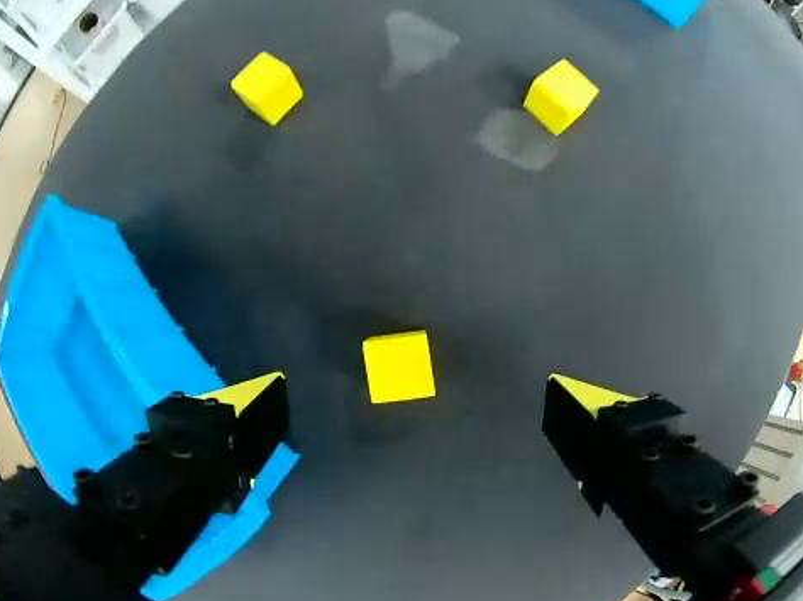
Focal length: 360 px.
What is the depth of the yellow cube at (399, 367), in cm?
16.6
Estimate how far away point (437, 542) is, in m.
0.164
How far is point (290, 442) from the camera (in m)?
0.178
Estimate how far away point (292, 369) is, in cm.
18.5
